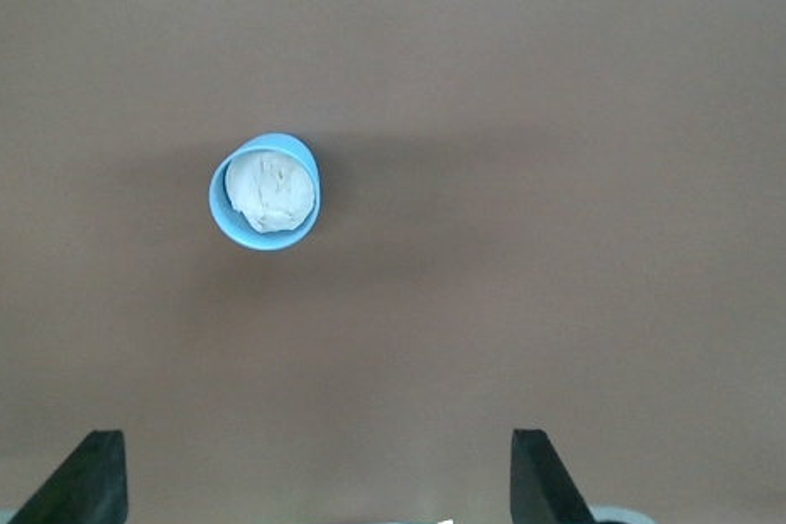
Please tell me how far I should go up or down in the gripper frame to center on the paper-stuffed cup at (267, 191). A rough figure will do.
up 0.04m
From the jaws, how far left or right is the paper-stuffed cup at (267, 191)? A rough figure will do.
left 0.06m
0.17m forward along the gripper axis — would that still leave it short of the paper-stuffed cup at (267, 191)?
yes
